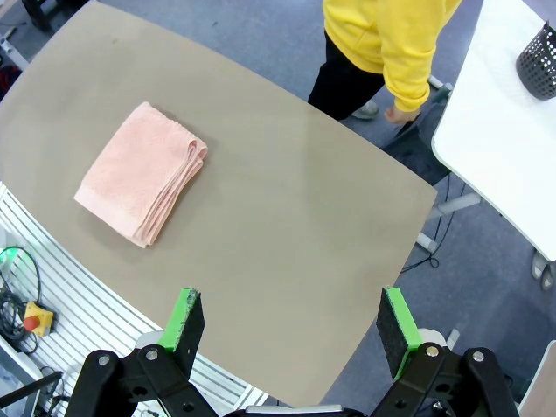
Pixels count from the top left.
Query: Need depth of the surface at <8, 253> from the camera. (Unit: centimetres) Round it. Number only.
Result: 71
Query: How far do you reckon the surface at <108, 66> is from the towel at <142, 173>? (Unit: centimetres) Round it. Number only.
Result: 37
Query: Which is farther out, the surface at <221, 387> or the surface at <304, 397>?
Result: surface at <221, 387>
Query: I'm checking: the towel at <142, 173> further than 40 cm from the camera? (Y/N)
Result: Y
Query: How far is the surface at <542, 236> from where the picture was taken? (Unit: centimetres) Round it. Number only.
Result: 72
Query: Identify the one closer to the camera: the surface at <108, 66> or the surface at <310, 22>.
Result: surface at <108, 66>
